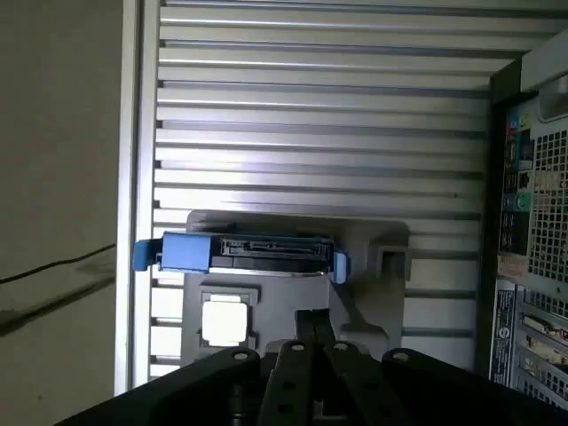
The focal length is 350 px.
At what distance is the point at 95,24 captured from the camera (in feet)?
3.824

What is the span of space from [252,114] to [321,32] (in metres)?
0.105

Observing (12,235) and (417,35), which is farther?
(12,235)

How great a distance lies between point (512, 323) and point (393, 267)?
119 millimetres

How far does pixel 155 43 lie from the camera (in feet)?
1.129

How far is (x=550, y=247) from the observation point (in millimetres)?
263

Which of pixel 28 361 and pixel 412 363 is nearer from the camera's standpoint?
pixel 412 363

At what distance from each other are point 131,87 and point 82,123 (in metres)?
1.001

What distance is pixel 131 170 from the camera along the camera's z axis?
349 millimetres

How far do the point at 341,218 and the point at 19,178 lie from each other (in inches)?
50.49

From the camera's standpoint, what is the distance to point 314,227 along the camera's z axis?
341 mm

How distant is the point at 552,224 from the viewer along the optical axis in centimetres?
26.2

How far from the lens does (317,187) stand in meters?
0.344

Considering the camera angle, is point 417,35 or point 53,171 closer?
point 417,35

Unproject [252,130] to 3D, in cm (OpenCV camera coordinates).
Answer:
(-3.3, -8.5, 34.6)

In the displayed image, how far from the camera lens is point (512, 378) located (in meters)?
0.322

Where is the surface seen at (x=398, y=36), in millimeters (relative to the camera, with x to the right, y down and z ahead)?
(111, -175, 338)

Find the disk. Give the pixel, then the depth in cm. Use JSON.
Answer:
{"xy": [267, 251], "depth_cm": 19.3}
